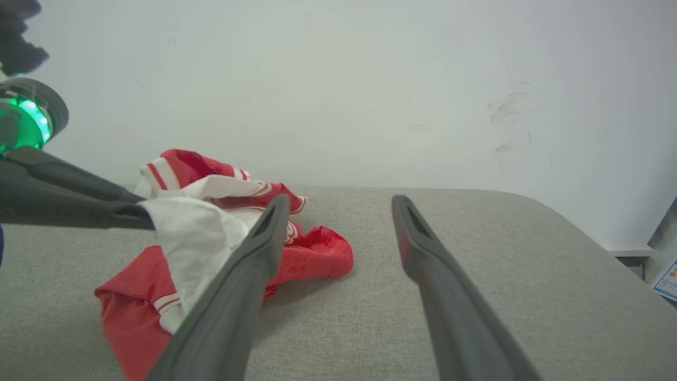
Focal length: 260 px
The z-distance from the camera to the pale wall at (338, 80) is 56.4cm.
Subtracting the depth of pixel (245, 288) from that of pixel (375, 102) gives 50.9cm.
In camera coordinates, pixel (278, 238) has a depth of 9.1cm.
